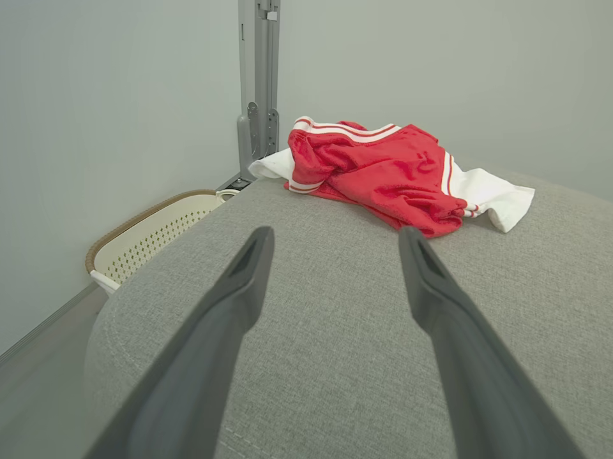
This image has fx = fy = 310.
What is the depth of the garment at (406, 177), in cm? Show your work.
Physical size ≈ 26.1 cm
Edge pixels: (289, 135), (520, 218)
Apparent size = sqrt((520 - 289)^2 + (218 - 135)^2) = 245 px
Depth = focal length * physical size / apparent size = 310 * 26.1 / 245 = 33.0 cm
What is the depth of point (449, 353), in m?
0.068
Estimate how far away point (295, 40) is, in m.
0.821
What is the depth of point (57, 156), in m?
0.435
